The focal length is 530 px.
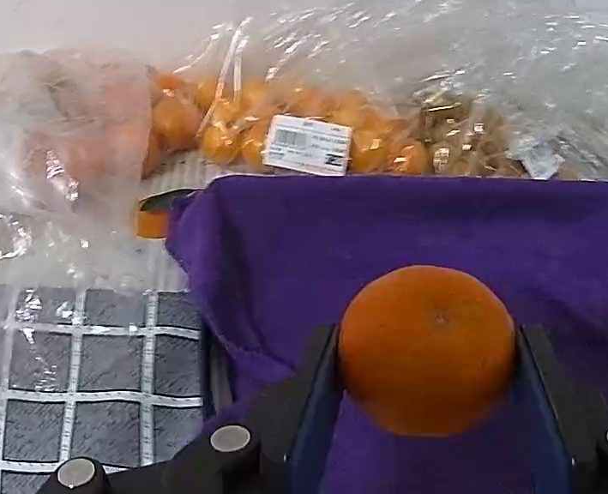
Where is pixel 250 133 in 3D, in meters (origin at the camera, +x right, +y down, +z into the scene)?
(-0.039, -0.079, 0.369)

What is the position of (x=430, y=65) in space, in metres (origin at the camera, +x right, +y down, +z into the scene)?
(0.098, -0.144, 0.392)

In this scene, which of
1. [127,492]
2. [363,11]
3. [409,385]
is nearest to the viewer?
[127,492]

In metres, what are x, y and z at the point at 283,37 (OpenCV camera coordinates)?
(-0.020, -0.151, 0.365)

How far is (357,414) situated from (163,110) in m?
0.259

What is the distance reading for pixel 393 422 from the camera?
0.365 feet

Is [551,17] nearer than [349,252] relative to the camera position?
No

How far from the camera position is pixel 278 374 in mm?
258

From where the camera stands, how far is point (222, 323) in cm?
25.7

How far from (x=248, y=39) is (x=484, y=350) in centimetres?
31.8

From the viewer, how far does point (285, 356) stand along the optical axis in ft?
0.893

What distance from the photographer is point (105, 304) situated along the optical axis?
285 millimetres

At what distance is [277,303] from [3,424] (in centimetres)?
17.1

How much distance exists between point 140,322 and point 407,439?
153 millimetres

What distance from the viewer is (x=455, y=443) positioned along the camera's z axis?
0.244 metres

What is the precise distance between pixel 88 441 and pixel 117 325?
2.69 inches

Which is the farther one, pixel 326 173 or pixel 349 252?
pixel 326 173

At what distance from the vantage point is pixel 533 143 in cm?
36.6

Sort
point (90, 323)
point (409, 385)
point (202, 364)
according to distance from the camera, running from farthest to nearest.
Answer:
point (90, 323)
point (202, 364)
point (409, 385)

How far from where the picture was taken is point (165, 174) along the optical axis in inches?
14.74

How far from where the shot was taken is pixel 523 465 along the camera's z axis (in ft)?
0.770

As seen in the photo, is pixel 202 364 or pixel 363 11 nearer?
pixel 202 364

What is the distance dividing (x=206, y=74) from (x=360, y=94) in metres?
0.119
